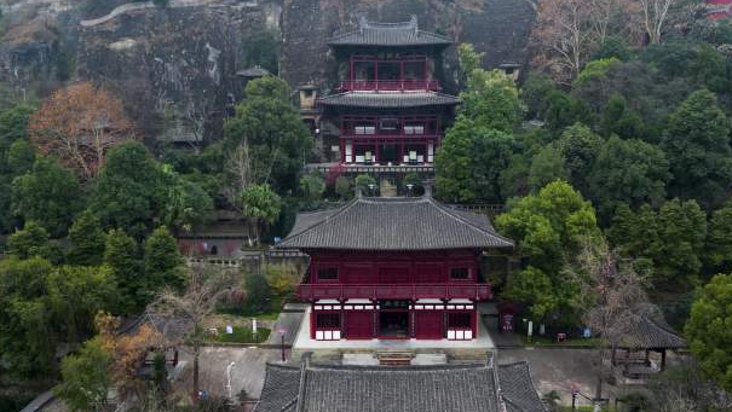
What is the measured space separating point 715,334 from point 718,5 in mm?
40911

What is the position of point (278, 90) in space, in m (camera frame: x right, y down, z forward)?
(-6.11, -8.15, 48.42)

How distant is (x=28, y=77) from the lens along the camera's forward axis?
5918cm

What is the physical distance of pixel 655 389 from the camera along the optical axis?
24.7 metres

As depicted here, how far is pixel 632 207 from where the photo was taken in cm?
3508

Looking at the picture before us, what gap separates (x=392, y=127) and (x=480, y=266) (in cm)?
1620

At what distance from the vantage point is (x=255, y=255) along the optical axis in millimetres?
38708

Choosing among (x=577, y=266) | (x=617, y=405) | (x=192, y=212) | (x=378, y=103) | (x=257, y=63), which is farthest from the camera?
(x=257, y=63)

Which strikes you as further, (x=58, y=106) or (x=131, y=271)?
(x=58, y=106)

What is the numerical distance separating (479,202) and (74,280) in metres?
22.4

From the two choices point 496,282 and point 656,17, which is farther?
point 656,17

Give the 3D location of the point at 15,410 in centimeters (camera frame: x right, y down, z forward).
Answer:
(-1521, 887, 2998)

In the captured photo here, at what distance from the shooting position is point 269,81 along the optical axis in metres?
48.4

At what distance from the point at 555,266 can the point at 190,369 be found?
17.3 m

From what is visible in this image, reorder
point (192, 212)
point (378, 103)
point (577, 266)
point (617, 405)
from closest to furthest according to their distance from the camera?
1. point (617, 405)
2. point (577, 266)
3. point (192, 212)
4. point (378, 103)

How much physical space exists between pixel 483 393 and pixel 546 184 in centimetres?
1709

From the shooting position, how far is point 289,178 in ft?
148

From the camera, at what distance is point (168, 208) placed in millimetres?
38066

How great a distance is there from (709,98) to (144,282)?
1199 inches

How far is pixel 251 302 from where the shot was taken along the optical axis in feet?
120

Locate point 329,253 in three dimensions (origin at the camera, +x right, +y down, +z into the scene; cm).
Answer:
(-164, 214, 3109)

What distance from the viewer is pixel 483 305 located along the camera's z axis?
3732cm

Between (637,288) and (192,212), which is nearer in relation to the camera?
(637,288)
